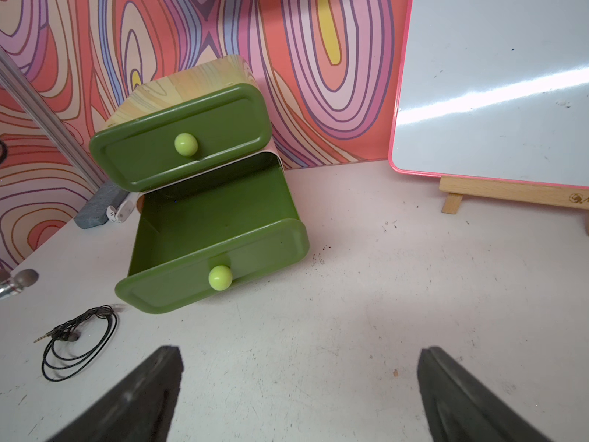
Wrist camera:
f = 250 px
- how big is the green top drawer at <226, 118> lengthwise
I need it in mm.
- roughly 202 millimeters
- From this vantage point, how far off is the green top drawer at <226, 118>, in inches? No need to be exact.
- roughly 12 inches
